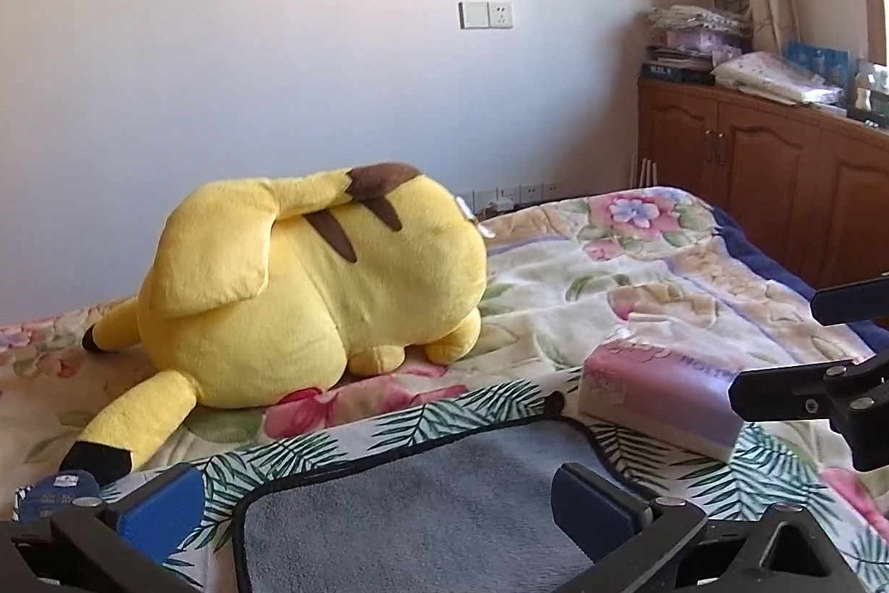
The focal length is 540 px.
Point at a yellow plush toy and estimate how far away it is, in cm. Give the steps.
Position in the image: (273, 287)
Edge pixels: (212, 183), (287, 394)
Size in pixels = √((287 - 212)² + (394 - 183)²) = 224 px
Real size ≈ 23.0 cm
Depth = focal length · real size / size in pixels = 540 · 23.0 / 224 = 55.4 cm
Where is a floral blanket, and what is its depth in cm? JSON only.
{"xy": [584, 273], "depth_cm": 76.3}
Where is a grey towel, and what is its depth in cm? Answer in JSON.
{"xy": [451, 530], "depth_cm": 36.6}
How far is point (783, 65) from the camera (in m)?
1.126
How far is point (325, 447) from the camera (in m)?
0.468
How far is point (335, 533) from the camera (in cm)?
37.2
